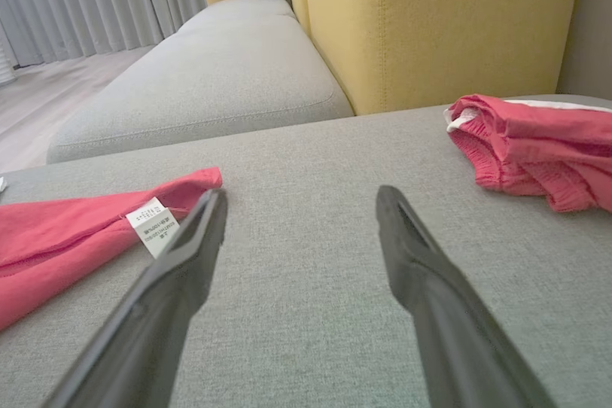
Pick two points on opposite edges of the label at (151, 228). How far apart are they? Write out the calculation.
True size ≈ 2.6 cm
Edge pixels: (139, 237), (173, 215)
Size in the image = √((173 - 139)² + (237 - 215)²) = 40 px
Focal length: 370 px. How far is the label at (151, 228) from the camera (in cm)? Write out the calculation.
Depth = focal length · true size / size in the image = 370 · 2.6 / 40 = 24.1 cm
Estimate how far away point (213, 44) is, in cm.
103.3
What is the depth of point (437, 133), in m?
0.372
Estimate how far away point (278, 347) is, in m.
0.190
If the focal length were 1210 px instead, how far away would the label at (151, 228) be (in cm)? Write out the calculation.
Depth = focal length · true size / size in the image = 1210 · 2.6 / 40 = 78.7 cm
